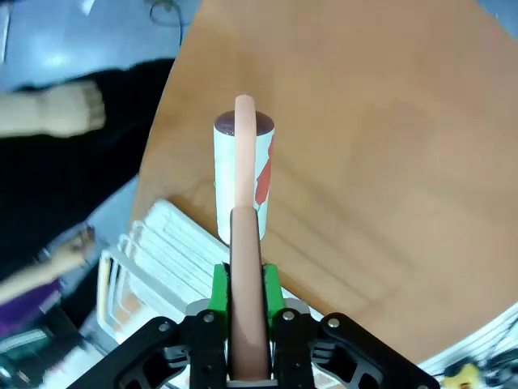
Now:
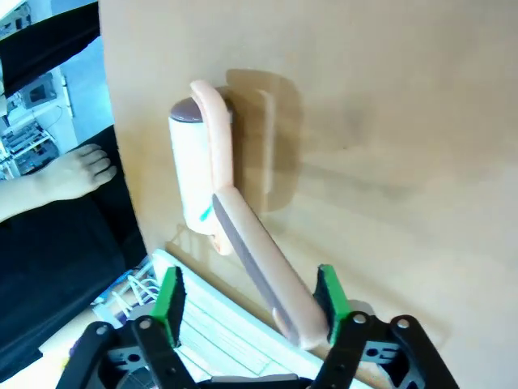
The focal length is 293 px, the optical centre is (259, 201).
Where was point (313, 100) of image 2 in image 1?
[386, 110]
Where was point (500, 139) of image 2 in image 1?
[470, 156]
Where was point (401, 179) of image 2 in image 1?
[416, 164]
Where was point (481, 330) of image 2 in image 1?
[436, 265]
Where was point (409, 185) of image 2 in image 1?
[420, 169]
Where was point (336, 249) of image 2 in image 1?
[358, 202]
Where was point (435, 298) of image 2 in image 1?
[413, 240]
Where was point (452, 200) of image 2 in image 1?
[439, 180]
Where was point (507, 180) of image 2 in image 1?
[468, 175]
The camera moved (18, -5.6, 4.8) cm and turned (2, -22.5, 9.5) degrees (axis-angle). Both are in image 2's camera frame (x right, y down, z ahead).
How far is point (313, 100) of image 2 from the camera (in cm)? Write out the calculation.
Same point in image 1: (386, 110)
Lens distortion: too large to triangulate
Depth ~ 16.3 cm
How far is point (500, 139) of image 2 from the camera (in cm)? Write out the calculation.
Same point in image 1: (470, 156)
Lens distortion: too large to triangulate
Depth ~ 10.6 cm
